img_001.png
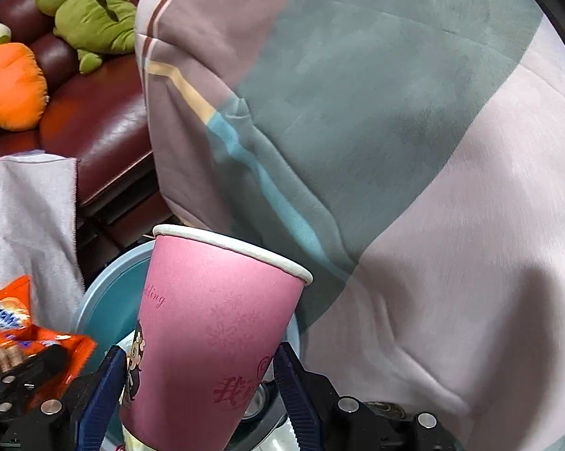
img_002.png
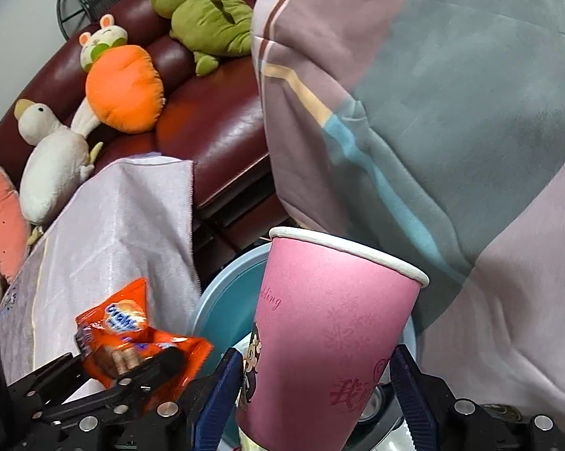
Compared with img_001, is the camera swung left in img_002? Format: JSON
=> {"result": "yes"}
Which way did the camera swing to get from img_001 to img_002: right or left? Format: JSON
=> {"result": "left"}
